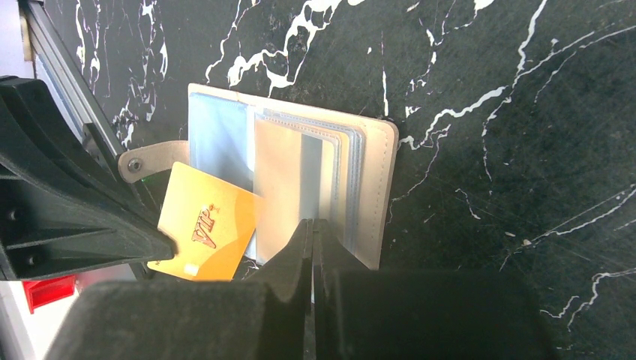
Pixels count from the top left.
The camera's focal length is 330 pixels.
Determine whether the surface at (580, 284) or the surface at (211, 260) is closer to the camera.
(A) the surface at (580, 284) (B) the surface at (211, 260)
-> (A) the surface at (580, 284)
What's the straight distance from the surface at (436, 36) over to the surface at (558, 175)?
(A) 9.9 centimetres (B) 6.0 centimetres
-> (B) 6.0 centimetres
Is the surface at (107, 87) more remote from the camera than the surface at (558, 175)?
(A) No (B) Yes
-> (B) Yes
